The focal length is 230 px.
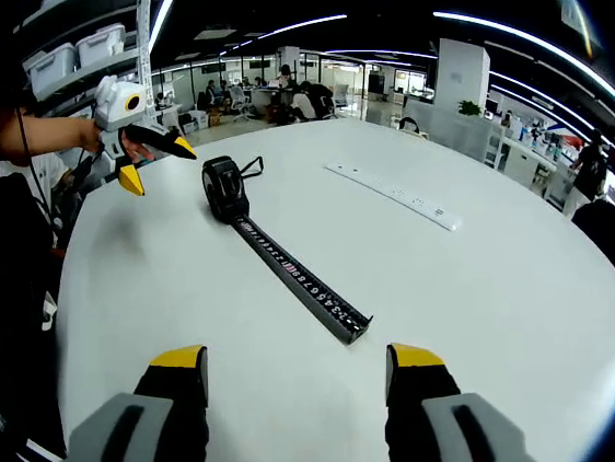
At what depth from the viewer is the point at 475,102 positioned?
3.232 m

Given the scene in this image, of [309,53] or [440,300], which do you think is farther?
[309,53]

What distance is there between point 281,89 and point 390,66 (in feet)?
10.150

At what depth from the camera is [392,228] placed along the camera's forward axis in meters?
0.317

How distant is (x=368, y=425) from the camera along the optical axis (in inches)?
4.79

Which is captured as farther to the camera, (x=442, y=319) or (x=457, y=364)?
(x=442, y=319)

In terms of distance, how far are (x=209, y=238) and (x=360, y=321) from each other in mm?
221

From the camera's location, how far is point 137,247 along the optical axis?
272mm

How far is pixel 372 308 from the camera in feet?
0.694

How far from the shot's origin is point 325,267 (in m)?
0.255

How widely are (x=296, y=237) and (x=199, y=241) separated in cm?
13.1

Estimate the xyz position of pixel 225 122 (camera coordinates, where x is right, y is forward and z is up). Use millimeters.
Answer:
(-1785, 4507, 2438)

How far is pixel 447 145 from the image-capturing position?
2.686ft

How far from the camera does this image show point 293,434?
118mm

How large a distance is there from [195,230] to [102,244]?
186 millimetres

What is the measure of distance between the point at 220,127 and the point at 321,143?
436.1cm

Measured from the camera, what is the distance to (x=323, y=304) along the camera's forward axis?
203 mm

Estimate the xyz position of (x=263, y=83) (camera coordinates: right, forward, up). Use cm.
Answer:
(-111.4, 507.4, 385.6)

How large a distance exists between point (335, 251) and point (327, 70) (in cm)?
622.5

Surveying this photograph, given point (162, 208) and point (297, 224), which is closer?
point (297, 224)

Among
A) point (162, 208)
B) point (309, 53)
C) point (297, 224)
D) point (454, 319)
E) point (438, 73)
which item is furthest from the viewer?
point (309, 53)

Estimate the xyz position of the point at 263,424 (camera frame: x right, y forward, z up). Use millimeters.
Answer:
(-31, 123, -141)

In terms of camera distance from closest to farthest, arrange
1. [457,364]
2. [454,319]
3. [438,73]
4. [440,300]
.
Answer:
[457,364]
[454,319]
[440,300]
[438,73]
